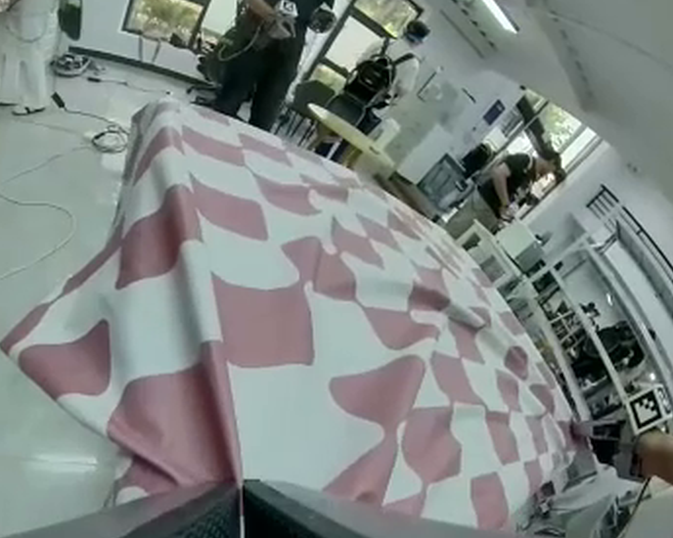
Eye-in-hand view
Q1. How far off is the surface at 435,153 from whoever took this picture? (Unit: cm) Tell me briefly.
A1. From where the picture was taken, the surface at 435,153 is about 630cm away.

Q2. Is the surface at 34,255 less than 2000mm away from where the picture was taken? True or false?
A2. True

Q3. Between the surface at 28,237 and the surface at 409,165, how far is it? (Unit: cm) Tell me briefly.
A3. From the surface at 409,165 to the surface at 28,237 it is 630cm.

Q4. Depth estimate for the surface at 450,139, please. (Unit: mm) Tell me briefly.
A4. From the lens, the surface at 450,139 is about 6292mm away.

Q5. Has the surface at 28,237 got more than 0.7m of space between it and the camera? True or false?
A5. True

